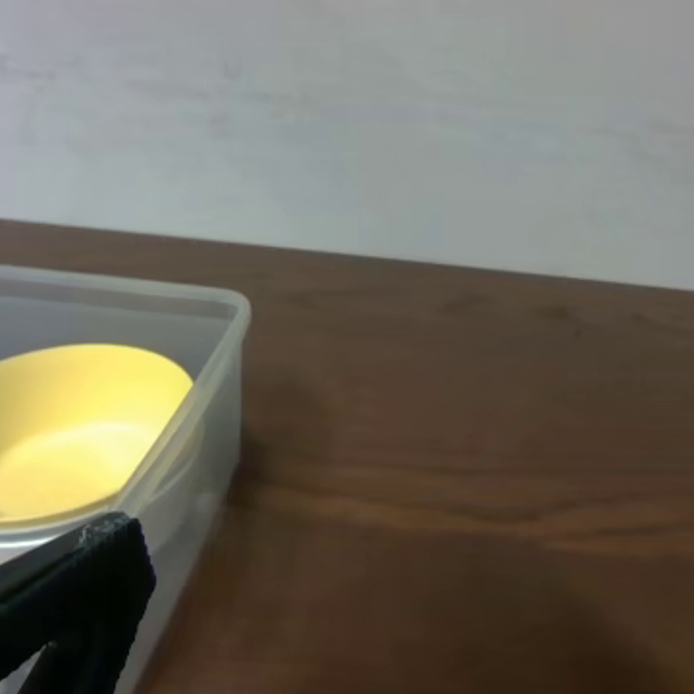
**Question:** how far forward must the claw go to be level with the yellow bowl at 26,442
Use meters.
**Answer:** Approximately 0.190 meters

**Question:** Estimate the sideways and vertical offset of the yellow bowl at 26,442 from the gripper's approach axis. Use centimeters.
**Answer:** Left 20.8 centimeters, down 10.3 centimeters

